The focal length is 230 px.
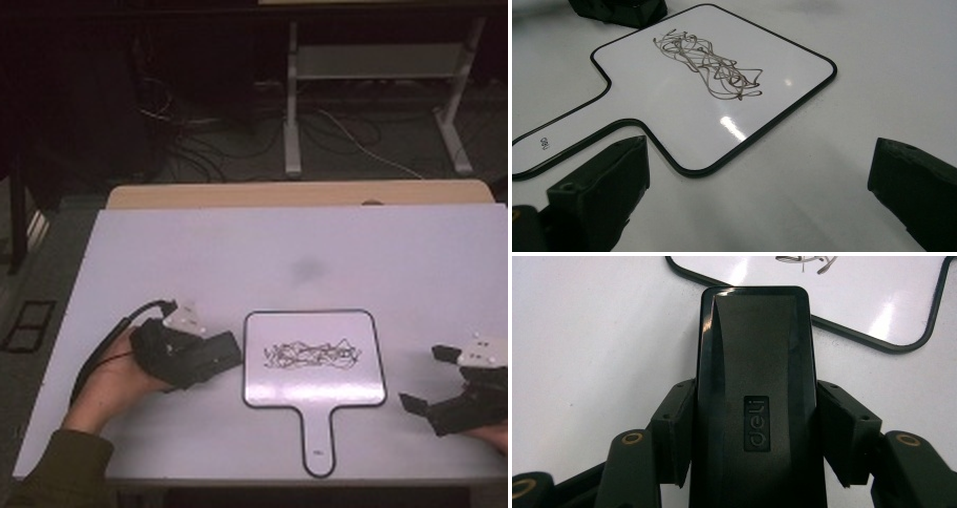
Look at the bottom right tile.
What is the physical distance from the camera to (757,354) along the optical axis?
0.277 ft

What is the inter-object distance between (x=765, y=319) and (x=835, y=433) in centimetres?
4.8

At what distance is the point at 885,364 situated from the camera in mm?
123

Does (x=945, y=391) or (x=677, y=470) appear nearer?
(x=677, y=470)

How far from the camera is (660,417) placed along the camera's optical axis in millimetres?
67

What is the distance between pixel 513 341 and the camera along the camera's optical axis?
135 mm

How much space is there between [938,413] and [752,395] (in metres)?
0.105

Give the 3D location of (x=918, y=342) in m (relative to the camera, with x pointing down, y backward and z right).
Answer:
(-0.021, -0.121, 0.098)

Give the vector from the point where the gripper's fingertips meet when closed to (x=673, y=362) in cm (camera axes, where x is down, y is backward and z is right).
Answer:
(-1.8, -1.5, -4.4)

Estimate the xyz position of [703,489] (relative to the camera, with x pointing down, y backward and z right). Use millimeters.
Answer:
(35, -75, -10)

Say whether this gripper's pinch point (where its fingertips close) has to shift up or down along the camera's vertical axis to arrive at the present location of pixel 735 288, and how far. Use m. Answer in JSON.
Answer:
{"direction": "up", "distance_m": 0.046}

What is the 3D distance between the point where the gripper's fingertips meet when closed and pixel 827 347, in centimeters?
5.1

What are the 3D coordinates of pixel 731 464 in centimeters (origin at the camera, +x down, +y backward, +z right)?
(2.7, -7.5, -0.1)

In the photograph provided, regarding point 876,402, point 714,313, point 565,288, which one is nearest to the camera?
point 714,313

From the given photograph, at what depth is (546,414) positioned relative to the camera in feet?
0.403

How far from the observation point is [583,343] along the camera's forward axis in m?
0.133

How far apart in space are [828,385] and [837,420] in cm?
2.0

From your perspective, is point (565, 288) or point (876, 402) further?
point (565, 288)

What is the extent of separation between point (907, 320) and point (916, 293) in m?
0.020

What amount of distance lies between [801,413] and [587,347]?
0.125 meters

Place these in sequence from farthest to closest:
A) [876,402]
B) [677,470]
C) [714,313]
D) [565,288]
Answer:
[565,288] → [876,402] → [714,313] → [677,470]

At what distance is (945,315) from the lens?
5.08 inches

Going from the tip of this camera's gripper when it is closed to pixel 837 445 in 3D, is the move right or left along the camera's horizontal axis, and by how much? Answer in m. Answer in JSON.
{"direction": "right", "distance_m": 0.023}

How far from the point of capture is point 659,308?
5.40 inches

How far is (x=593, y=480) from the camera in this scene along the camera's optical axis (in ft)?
0.197

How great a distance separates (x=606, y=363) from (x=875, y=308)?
0.513 ft

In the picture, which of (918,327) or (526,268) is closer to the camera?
(918,327)
